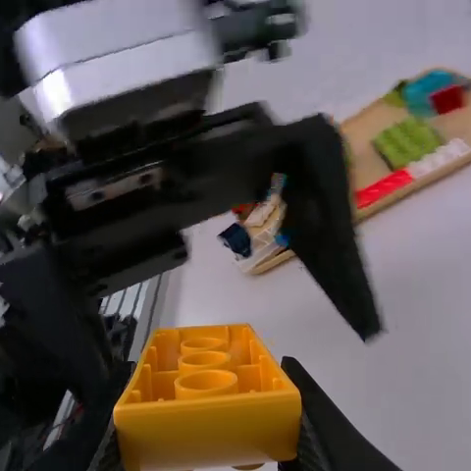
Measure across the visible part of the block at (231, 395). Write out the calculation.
Actual size ≈ 3.3 cm
Edges: (116, 403), (299, 391)
Size in pixels = √((299 − 116)² + (403 − 391)²) = 183 px
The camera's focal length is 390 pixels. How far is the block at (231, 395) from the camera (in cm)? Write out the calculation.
Depth = focal length × actual size / size in pixels = 390 × 3.3 / 183 = 7.0 cm
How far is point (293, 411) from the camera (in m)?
0.07
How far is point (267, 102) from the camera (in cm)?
74.7
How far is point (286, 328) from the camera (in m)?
0.42
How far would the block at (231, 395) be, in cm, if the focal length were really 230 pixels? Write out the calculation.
Depth = focal length × actual size / size in pixels = 230 × 3.3 / 183 = 4.1 cm
